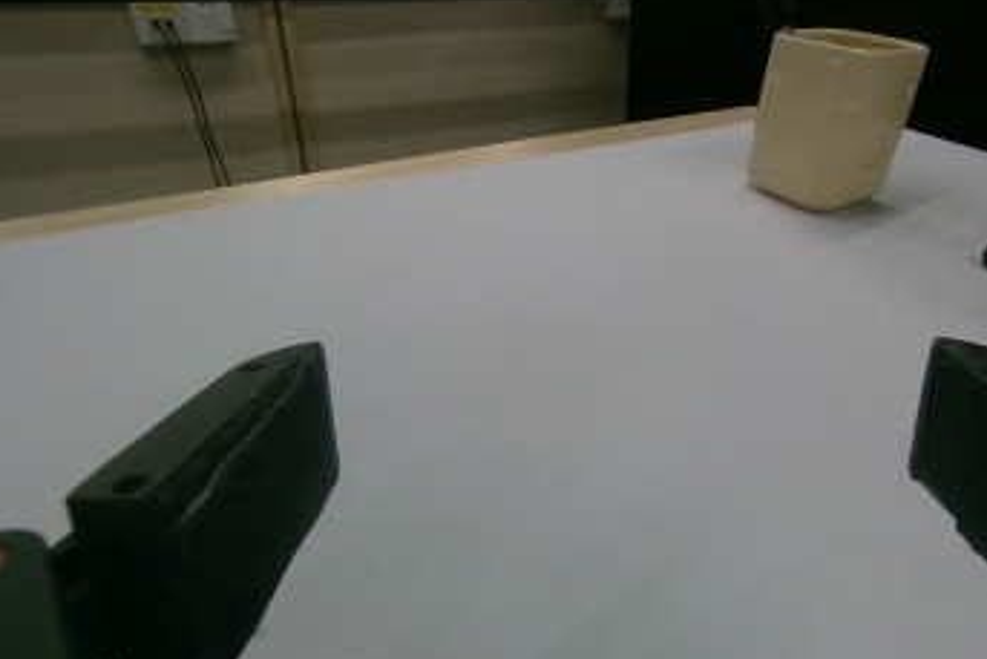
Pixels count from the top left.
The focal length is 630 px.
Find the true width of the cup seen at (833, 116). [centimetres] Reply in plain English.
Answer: The real-world width of the cup seen at (833, 116) is close to 9.7 cm.
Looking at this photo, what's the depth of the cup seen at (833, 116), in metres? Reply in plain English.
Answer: Relative to the camera, the cup seen at (833, 116) sits at a depth of 0.403 m.
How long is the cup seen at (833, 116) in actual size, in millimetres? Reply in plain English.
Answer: The maximum extent of the cup seen at (833, 116) is roughly 137 mm.
